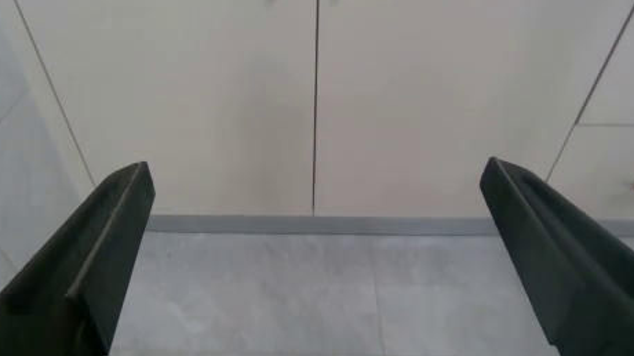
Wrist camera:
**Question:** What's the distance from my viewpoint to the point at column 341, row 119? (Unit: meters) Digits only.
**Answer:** 0.731

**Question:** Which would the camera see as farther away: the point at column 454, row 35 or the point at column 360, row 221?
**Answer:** point at column 360, row 221

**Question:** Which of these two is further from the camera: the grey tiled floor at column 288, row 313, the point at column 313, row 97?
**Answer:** grey tiled floor at column 288, row 313

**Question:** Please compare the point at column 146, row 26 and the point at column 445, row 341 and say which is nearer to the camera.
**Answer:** point at column 146, row 26

